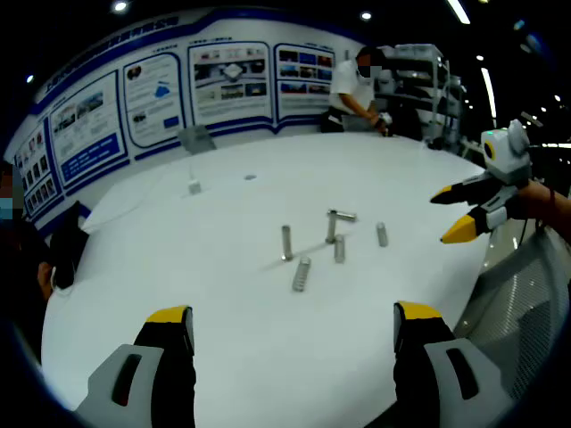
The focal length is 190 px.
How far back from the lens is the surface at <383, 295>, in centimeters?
21.4 cm.

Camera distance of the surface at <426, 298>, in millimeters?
The camera is 196 mm from the surface at <426, 298>.

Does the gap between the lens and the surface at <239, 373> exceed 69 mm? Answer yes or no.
yes

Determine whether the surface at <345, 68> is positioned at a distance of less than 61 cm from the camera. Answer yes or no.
no

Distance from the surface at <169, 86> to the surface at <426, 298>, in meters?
The distance is about 2.406 m.

